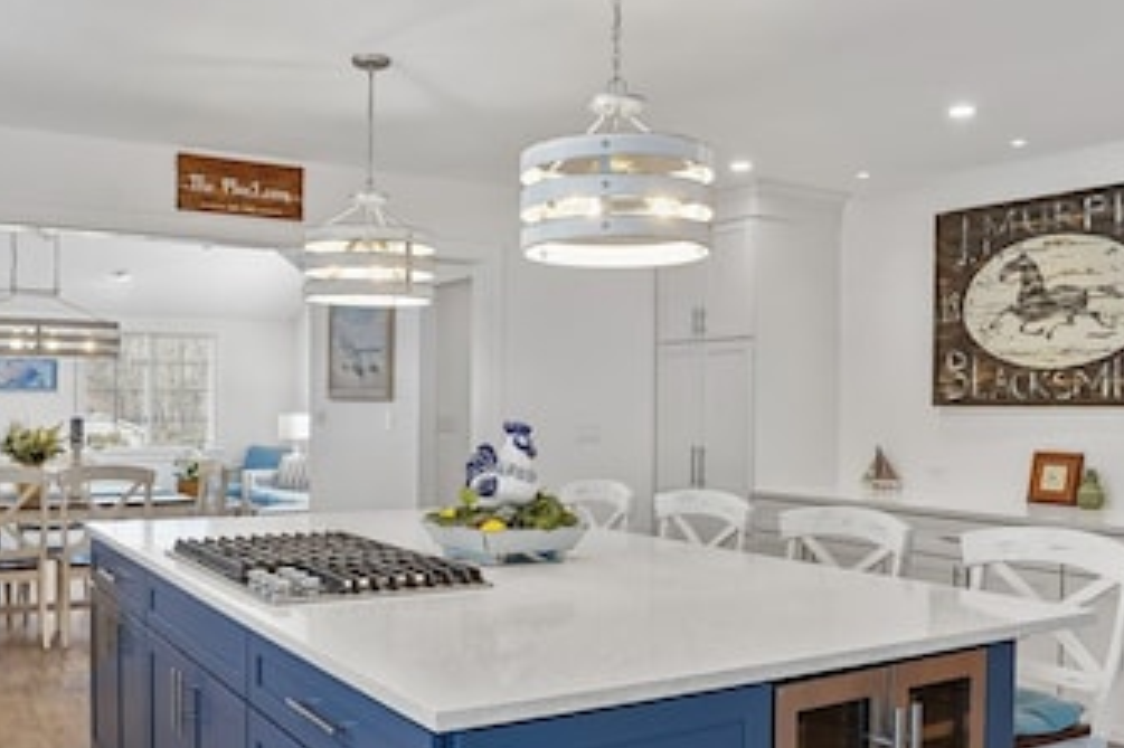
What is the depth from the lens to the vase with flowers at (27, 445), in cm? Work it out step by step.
Edge pixels: (0, 444), (64, 447)
True size across the view ~ 37.5 cm
Apparent size = sqrt((64 - 0)**2 + (447 - 444)**2) = 64 px
Focal length ~ 1130 px
Distance from the camera = focal length * true size / apparent size = 1130 * 37.5 / 64 = 662.1 cm
